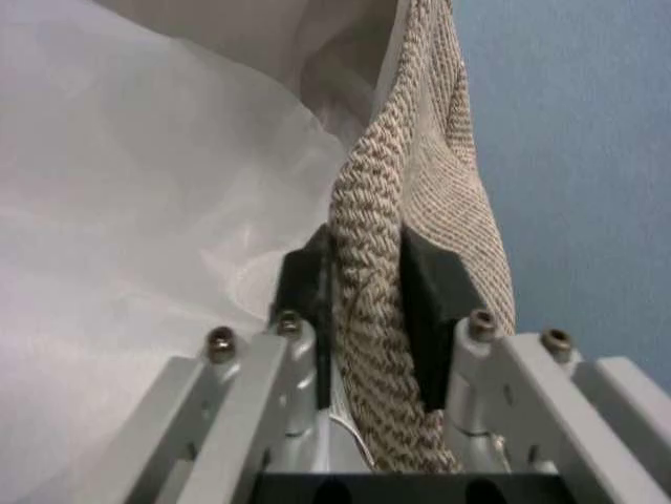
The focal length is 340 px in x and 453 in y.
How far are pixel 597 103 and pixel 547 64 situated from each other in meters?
0.06

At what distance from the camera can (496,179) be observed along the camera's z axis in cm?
40.1

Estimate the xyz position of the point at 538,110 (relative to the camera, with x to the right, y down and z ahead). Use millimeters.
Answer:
(227, -117, 372)

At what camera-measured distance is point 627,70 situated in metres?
0.33

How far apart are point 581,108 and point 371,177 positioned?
0.35m

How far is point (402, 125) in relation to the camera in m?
0.12

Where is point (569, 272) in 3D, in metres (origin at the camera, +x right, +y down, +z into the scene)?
(0.262, 0.016, 0.373)

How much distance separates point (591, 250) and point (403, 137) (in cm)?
34.8

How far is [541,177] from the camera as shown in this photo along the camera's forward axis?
377 mm

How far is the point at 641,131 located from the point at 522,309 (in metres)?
0.17

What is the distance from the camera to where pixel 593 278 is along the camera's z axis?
36.2 cm

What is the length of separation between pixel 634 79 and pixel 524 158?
10.5cm

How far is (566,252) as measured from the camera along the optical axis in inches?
14.66

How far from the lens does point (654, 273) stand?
33.6 centimetres

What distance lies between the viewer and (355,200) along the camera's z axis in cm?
11.7

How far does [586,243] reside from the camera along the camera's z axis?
0.36 m

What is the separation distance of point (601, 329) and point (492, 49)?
0.855ft

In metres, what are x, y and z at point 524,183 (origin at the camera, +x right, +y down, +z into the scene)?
(0.219, -0.060, 0.386)
